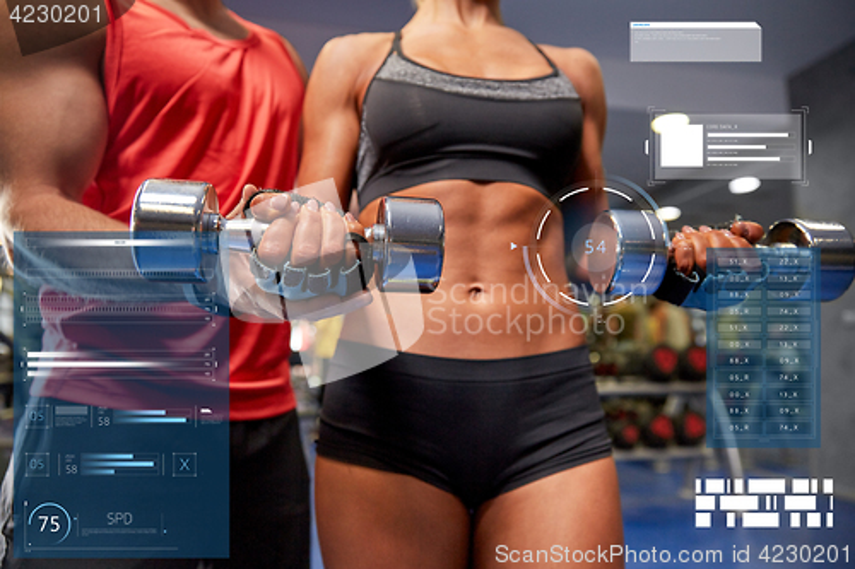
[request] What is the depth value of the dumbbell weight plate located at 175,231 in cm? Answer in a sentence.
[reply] It's about 47.6 centimetres away.
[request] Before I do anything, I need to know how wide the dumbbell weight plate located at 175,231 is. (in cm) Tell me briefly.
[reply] About 8.1 centimetres, judging by the image.
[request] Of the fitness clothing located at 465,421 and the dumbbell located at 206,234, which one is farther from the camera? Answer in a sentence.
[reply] The fitness clothing is farther.
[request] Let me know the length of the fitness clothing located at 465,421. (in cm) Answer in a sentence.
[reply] It's about 36.2 centimetres long.
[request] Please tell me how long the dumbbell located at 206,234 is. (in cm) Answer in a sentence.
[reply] It's 25.6 centimetres long.
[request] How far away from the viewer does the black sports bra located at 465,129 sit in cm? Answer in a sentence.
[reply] The black sports bra located at 465,129 sits about 79.3 centimetres away.
